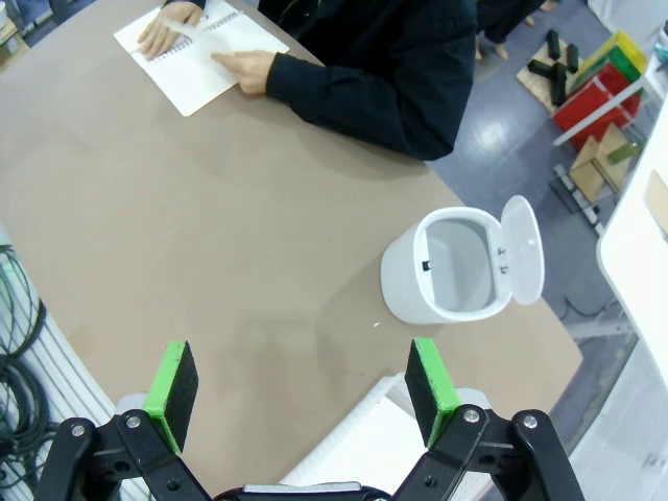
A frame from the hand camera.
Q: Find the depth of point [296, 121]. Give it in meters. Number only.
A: 0.566
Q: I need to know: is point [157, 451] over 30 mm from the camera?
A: Yes
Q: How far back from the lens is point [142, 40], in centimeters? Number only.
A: 54.3
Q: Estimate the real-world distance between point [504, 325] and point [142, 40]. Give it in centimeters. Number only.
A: 79.6
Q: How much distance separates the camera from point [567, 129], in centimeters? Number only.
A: 178.5
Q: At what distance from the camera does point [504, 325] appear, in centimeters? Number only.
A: 56.1
